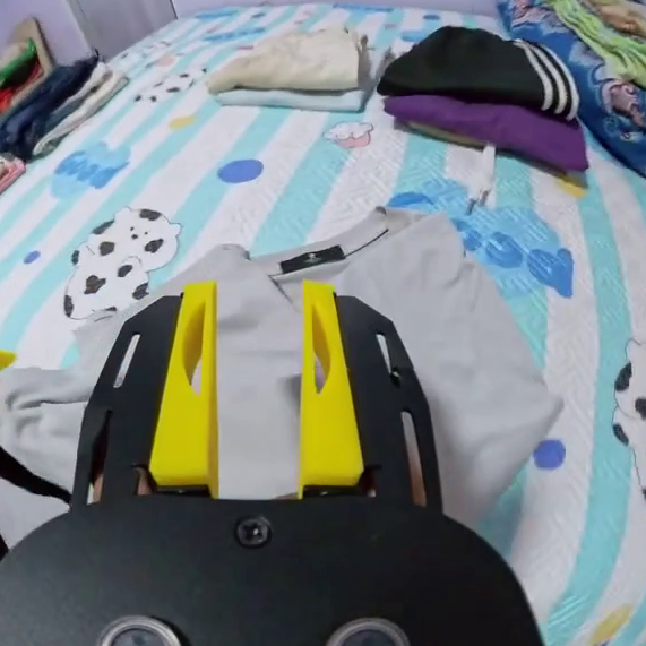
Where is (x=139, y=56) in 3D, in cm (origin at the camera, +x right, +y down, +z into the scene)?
(-67.3, -104.0, 80.3)

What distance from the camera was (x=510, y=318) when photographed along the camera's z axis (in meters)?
0.320

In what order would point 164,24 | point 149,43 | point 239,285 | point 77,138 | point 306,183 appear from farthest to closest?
1. point 164,24
2. point 149,43
3. point 77,138
4. point 306,183
5. point 239,285

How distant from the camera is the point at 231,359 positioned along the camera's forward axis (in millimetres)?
293

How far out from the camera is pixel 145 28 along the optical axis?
1.159 m

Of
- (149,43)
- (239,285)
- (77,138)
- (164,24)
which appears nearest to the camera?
(239,285)

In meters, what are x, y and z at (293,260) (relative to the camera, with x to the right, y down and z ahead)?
(-0.032, -0.069, 0.348)

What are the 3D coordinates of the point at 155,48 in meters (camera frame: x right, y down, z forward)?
(-0.626, -1.103, 0.835)

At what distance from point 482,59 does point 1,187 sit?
109.7 cm

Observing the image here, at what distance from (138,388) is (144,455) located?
19mm

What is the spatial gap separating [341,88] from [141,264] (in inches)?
18.73

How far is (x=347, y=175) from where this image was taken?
421 mm

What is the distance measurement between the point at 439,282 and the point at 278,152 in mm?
319

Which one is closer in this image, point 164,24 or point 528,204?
point 528,204

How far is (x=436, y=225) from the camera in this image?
356mm

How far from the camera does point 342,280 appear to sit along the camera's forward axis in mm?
333

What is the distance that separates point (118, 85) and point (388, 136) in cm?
83.1

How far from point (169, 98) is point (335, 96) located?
16.74 inches

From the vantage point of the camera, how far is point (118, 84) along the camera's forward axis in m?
0.629

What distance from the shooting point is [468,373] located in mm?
295

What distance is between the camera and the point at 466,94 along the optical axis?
1.314 feet

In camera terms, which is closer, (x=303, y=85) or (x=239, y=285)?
(x=239, y=285)
